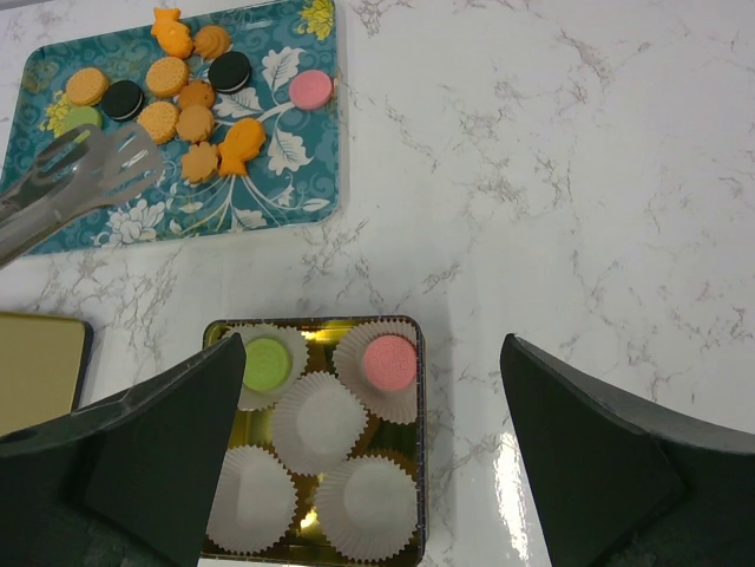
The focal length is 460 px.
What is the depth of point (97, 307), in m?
0.448
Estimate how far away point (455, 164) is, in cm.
42.1
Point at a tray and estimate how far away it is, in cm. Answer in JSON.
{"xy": [287, 36], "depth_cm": 49.2}
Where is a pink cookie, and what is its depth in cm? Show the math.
Position in the image: (310, 89)
Edges: (289, 89), (332, 89)
Apparent size = 332 - 289 = 43 px
True size ≈ 4.5 cm
Depth = focal length × true size / apparent size = 460 × 4.5 / 43 = 48.1 cm
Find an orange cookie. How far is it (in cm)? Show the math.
Position in the image: (87, 85)
Edges: (71, 102), (101, 72)
Apparent size = √((101 - 71)² + (102 - 72)²) = 42 px
True size ≈ 4.7 cm
Depth = focal length × true size / apparent size = 460 × 4.7 / 42 = 51.5 cm
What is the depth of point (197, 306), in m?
0.429
